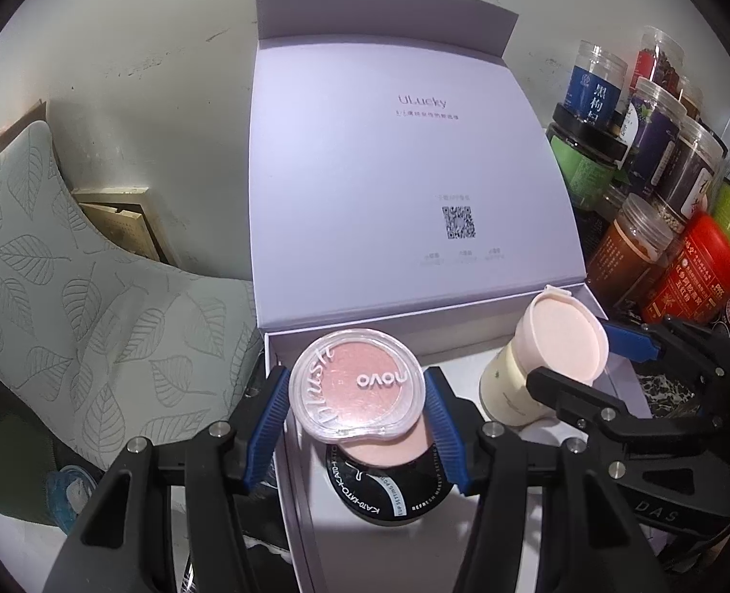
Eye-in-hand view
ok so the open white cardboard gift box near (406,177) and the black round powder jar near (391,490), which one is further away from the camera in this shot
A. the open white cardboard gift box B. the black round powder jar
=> A
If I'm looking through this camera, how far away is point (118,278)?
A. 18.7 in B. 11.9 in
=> A
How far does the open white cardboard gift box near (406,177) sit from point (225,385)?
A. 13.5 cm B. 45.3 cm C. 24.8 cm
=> B
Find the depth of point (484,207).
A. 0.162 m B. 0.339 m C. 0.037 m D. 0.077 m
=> A
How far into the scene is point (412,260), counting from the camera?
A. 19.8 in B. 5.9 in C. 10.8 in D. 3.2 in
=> B
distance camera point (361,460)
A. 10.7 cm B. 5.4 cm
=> A
